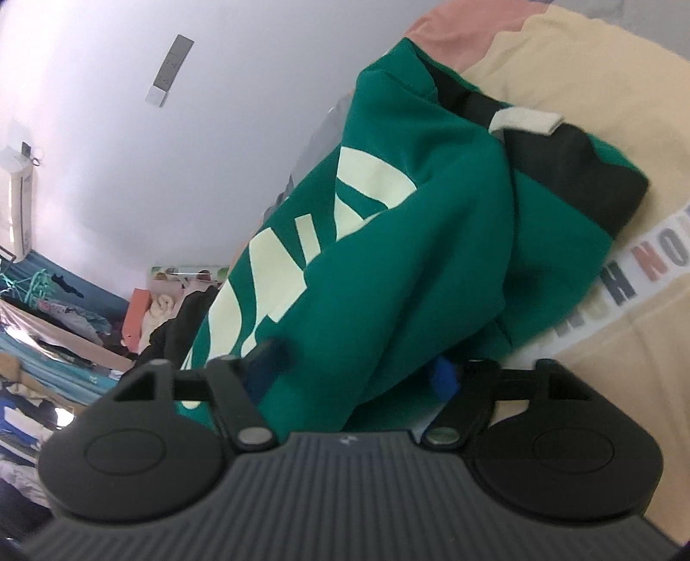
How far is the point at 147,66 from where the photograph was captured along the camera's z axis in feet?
3.10

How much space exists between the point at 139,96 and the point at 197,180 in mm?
521

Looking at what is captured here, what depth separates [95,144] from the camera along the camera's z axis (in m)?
1.13

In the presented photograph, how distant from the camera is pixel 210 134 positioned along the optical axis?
4.048ft

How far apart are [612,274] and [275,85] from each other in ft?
4.37

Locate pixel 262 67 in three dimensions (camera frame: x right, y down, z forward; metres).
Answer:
(-0.353, -0.821, 1.055)

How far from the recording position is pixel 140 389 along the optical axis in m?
0.07

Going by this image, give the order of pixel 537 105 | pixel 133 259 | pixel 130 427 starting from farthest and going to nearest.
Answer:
pixel 133 259 → pixel 537 105 → pixel 130 427

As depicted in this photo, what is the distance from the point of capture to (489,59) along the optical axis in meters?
0.21

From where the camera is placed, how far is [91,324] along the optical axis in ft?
4.14

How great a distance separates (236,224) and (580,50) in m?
1.63

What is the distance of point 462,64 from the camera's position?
0.784 ft

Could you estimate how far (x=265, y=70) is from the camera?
1.07 m

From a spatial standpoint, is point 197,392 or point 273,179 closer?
point 197,392

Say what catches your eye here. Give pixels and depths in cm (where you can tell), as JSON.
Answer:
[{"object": "wall socket", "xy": [170, 71], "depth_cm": 99.7}, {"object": "black collar band", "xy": [574, 173]}]

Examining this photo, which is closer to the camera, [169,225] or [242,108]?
[242,108]

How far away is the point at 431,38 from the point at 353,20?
969 mm

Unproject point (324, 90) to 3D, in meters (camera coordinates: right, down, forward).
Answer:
(-0.109, -0.741, 1.152)
